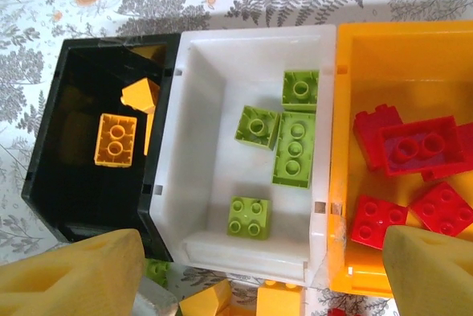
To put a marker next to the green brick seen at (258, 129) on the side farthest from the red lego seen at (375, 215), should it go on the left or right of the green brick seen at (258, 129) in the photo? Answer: Left.
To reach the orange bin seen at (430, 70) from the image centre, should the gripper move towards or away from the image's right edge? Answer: Towards.
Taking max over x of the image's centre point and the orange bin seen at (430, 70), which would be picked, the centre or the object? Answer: The object.
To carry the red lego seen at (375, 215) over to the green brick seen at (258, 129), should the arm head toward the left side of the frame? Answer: Yes.
